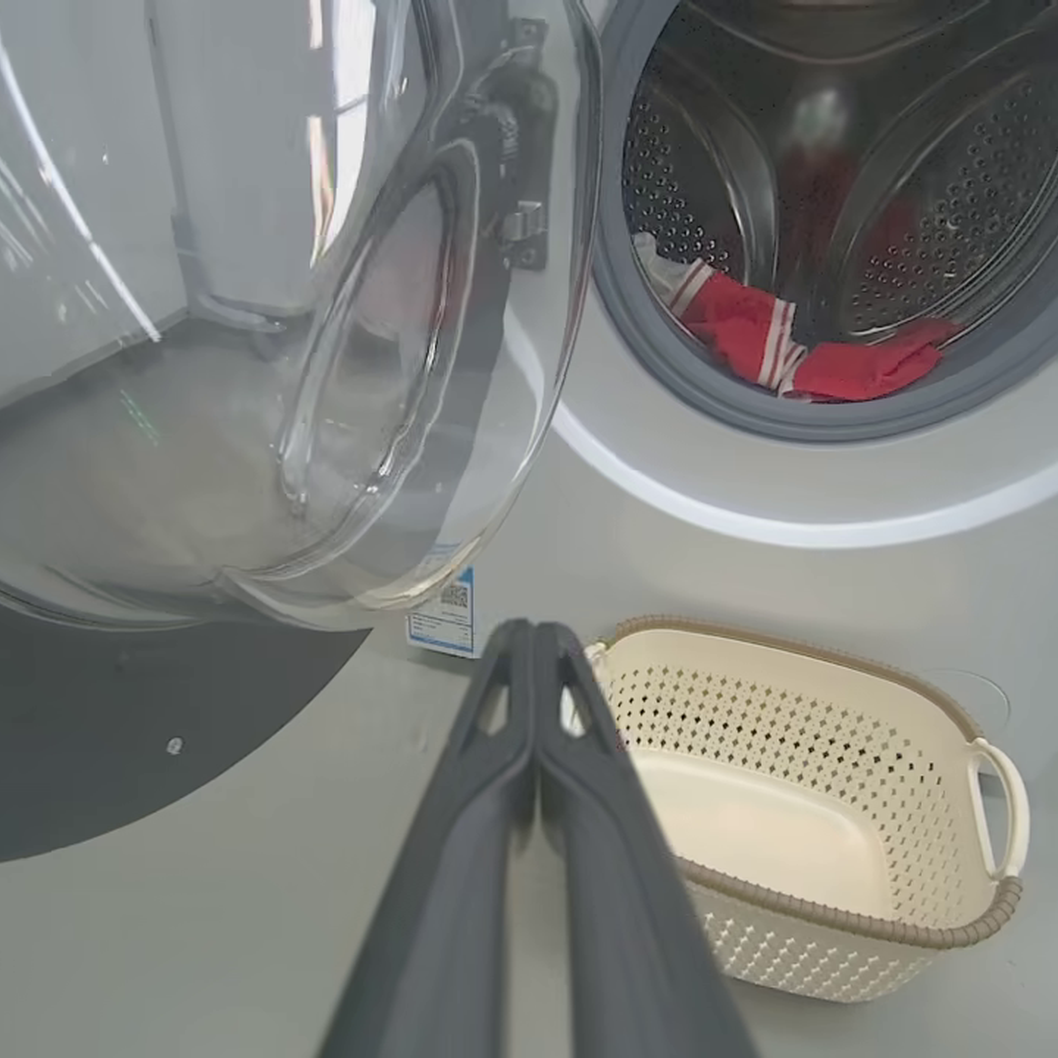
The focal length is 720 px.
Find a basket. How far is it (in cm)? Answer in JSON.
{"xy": [805, 754], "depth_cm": 59.9}
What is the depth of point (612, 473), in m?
0.529
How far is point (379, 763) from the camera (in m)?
0.612
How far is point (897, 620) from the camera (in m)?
0.539
